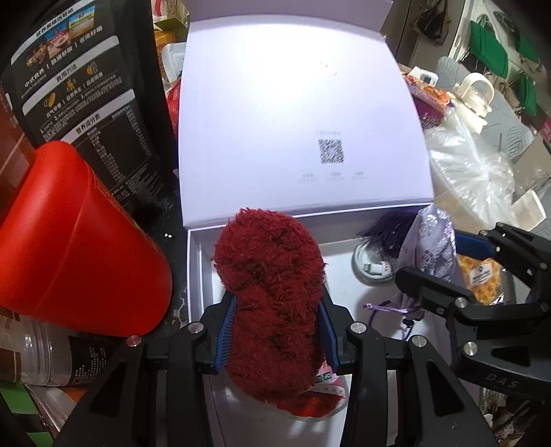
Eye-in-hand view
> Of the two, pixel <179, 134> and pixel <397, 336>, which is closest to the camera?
pixel <179, 134>
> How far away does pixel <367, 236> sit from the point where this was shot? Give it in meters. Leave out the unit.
0.194
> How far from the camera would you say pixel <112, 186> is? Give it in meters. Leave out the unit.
0.134
